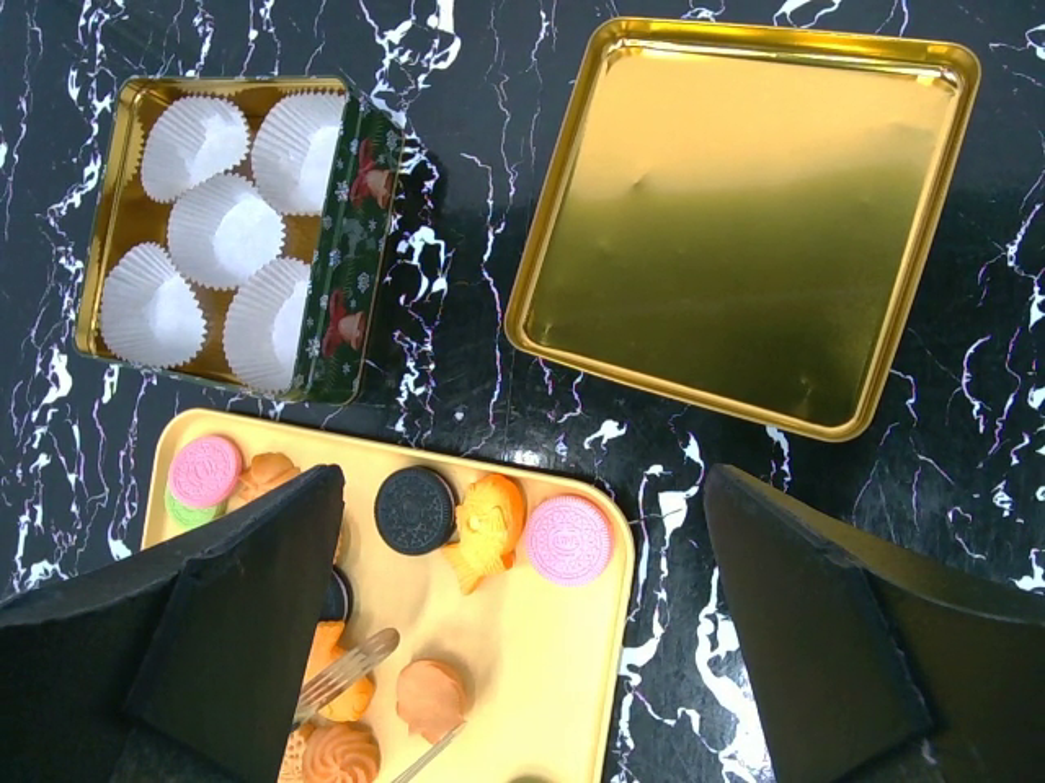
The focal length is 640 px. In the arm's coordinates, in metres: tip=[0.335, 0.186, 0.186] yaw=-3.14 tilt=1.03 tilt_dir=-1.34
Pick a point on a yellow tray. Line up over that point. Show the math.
Yellow tray: at (534, 643)
Spot straight below the gripper: (653, 477)
Offset right in the image ≈ -0.061 m
Offset up in the image ≈ -0.083 m
Image right, in the arm's axes = (cos(yaw), sin(yaw)) = (cos(-3.14), sin(-3.14)) = (-1.000, -0.002)
Image up, in the arm's axes = (-sin(yaw), cos(yaw)) = (0.002, -1.000)
Move = offset right × image right + offset up × image up = -0.061 × (-1.000, -0.002) + (-0.083) × (0.002, -1.000) = (0.061, 0.083) m
Goal = tip + move = (0.335, 0.186) + (0.061, 0.083) = (0.396, 0.269) m
Length of the move = √(0.061² + 0.083²) = 0.103 m
Lined up already (within 0.02 m)? 0.103 ≥ 0.02, so no
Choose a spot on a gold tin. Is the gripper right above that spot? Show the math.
Gold tin: at (745, 186)
Spot straight below the gripper: (653, 477)
Offset right in the image ≈ 0.049 m
Offset up in the image ≈ 0.135 m
Image right, in the arm's axes = (cos(yaw), sin(yaw)) = (cos(-3.14), sin(-3.14)) = (-1.000, -0.002)
Image up, in the arm's axes = (-sin(yaw), cos(yaw)) = (0.002, -1.000)
Move = offset right × image right + offset up × image up = 0.049 × (-1.000, -0.002) + 0.135 × (0.002, -1.000) = (-0.049, -0.135) m
Goal = tip + move = (0.335, 0.186) + (-0.049, -0.135) = (0.286, 0.051) m
Length of the move = √((-0.049)² + (-0.135)²) = 0.144 m
Lined up (within 0.02 m)? 0.144 ≥ 0.02, so no
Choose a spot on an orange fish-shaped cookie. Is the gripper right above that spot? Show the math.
Orange fish-shaped cookie: at (492, 513)
Spot straight below the gripper: (653, 477)
Offset right in the image ≈ -0.076 m
Offset up in the image ≈ -0.018 m
Image right, in the arm's axes = (cos(yaw), sin(yaw)) = (cos(-3.14), sin(-3.14)) = (-1.000, -0.002)
Image up, in the arm's axes = (-sin(yaw), cos(yaw)) = (0.002, -1.000)
Move = offset right × image right + offset up × image up = -0.076 × (-1.000, -0.002) + (-0.018) × (0.002, -1.000) = (0.076, 0.018) m
Goal = tip + move = (0.335, 0.186) + (0.076, 0.018) = (0.411, 0.204) m
Length of the move = √(0.076² + 0.018²) = 0.078 m
Lined up (within 0.02 m)? 0.078 ≥ 0.02, so no
